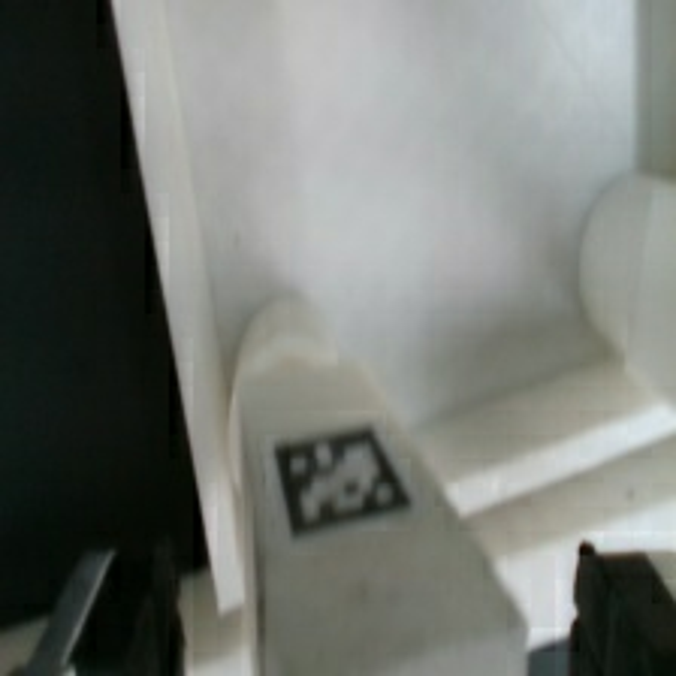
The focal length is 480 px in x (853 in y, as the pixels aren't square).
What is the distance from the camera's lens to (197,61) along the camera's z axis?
0.444ft

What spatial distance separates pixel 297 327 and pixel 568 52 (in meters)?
0.099

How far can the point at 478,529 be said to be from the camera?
0.144 metres

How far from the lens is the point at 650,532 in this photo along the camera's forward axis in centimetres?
15.1

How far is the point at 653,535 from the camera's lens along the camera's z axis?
15.1 centimetres

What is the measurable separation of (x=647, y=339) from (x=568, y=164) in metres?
0.039

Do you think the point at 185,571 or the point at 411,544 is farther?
the point at 185,571

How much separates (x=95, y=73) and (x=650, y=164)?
17.4 cm

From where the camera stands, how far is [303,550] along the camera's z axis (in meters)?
0.074

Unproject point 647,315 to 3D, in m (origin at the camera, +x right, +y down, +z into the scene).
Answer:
(0.089, -0.003, 0.140)

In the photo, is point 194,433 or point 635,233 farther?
point 635,233

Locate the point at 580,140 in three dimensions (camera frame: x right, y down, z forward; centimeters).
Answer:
(7.7, -3.5, 15.6)

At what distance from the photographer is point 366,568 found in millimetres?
71

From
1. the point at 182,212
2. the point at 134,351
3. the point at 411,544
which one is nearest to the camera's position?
the point at 411,544

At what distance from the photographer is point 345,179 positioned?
0.482 feet

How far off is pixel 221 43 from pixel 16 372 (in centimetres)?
8.2

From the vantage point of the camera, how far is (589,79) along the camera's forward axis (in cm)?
15.3

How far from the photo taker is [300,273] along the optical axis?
149 millimetres

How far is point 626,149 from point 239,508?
139mm

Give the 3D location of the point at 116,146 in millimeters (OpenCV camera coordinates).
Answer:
(-65, -30, 136)

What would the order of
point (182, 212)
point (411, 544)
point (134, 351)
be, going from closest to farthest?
1. point (411, 544)
2. point (182, 212)
3. point (134, 351)

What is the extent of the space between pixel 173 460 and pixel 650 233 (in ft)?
0.499
